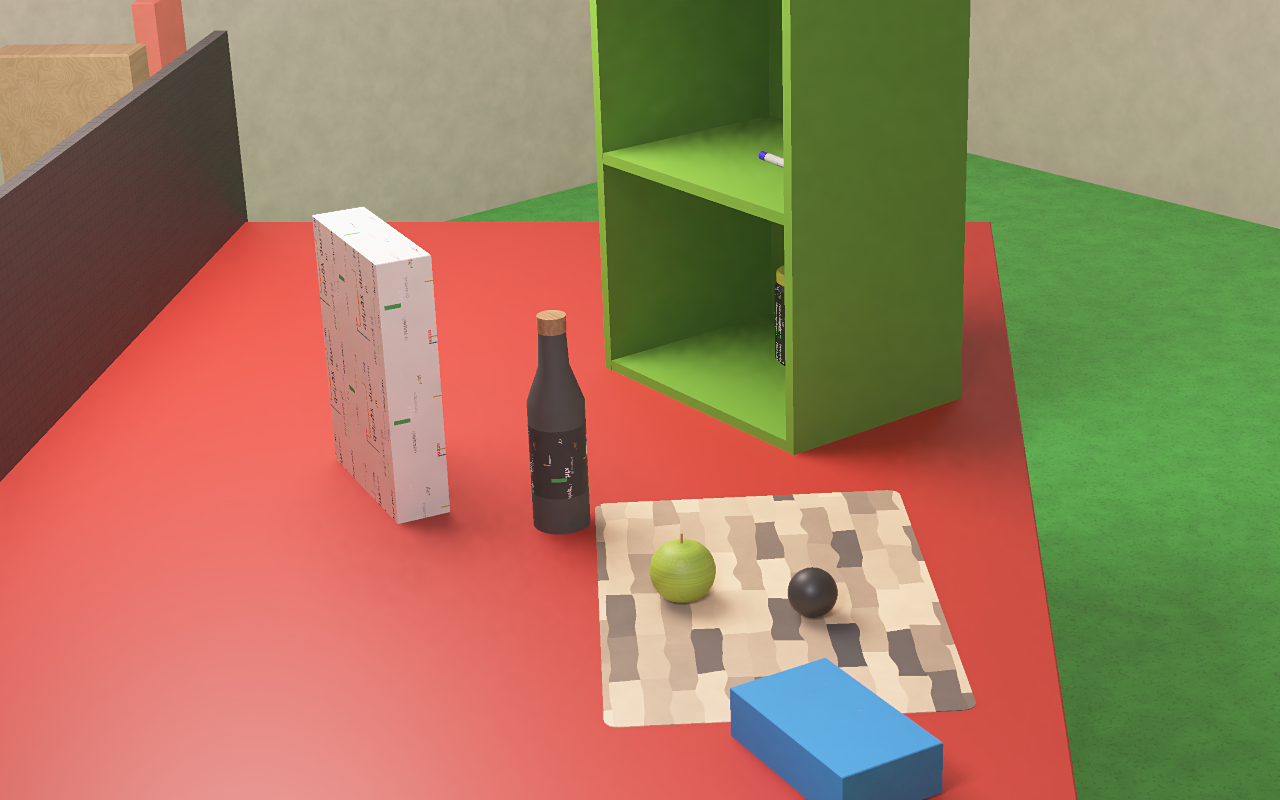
1. Please tell me the depth of the bottle seen at 557,434 as seen from the camera. Use cm. Answer in a sentence.
The bottle seen at 557,434 is at a depth of 215 cm.
2. Would you say the point at 621,331 or the ball seen at 812,592 is farther from the camera? Answer in a sentence.
Comparing the ball seen at 812,592 and the point at 621,331, the more distant object is the point at 621,331.
3. I wonder if the point at 1240,121 is further away from the camera than the box seen at 382,362.
yes
4. need distance the box seen at 382,362 to the ball seen at 812,592
Use cm. Answer in a sentence.
Measured point to point, the box seen at 382,362 and the ball seen at 812,592 are 51 cm apart.
5. Measure the straight-line distance from the point at 268,402 to the bottle seen at 557,434. Use cm. Answer in a sentence.
The estimated distance from the bottle seen at 557,434 to the point at 268,402 is 55 cm.
6. Is the point at 140,522 out past 300 cm from the camera?
no
7. Which of the point at 921,315 and the point at 1133,523 is at the front, depth-wise? Answer in a sentence.
Depth-wise, of the point at 921,315 and the point at 1133,523, the nearer is the point at 921,315.
